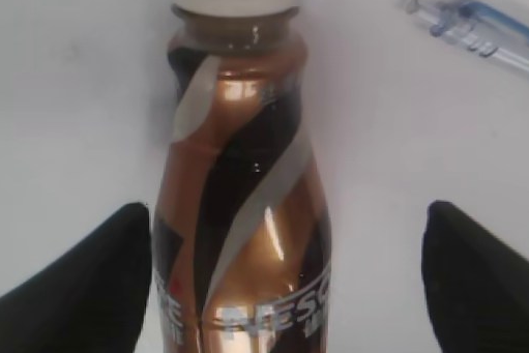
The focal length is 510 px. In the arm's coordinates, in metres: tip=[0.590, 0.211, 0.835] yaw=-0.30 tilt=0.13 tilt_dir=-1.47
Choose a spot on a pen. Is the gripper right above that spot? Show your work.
Pen: pixel (468, 24)
Going straight down, the gripper lands at: (284, 194)
Offset right in the image ≈ 0.059 m
Offset up in the image ≈ 0.033 m
Image right, in the arm's axes = (cos(yaw), sin(yaw)) = (cos(-0.30), sin(-0.30)) = (0.955, -0.296)
Image up, in the arm's axes = (-sin(yaw), cos(yaw)) = (0.296, 0.955)
Move = offset right · image right + offset up · image up = 0.059 · (0.955, -0.296) + 0.033 · (0.296, 0.955) = (0.066, 0.014) m
Goal = tip + move = (0.590, 0.211) + (0.066, 0.014) = (0.656, 0.225) m
Distance to move = √(0.066² + 0.014²) = 0.067 m
Lined up (within 0.02 m)? 0.067 ≥ 0.02, so no
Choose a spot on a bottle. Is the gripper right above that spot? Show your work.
Bottle: pixel (242, 240)
Going straight down, the gripper lands at: (284, 194)
Offset right in the image ≈ -0.011 m
Offset up in the image ≈ -0.011 m
Image right, in the arm's axes = (cos(yaw), sin(yaw)) = (cos(-0.30), sin(-0.30)) = (0.955, -0.296)
Image up, in the arm's axes = (-sin(yaw), cos(yaw)) = (0.296, 0.955)
Move = offset right · image right + offset up · image up = -0.011 · (0.955, -0.296) + (-0.011) · (0.296, 0.955) = (-0.014, -0.007) m
Goal = tip + move = (0.590, 0.211) + (-0.014, -0.007) = (0.576, 0.204) m
Distance to move = √((-0.014)² + (-0.007)²) = 0.016 m
Lined up (within 0.02 m)? 0.016 < 0.02, so yes
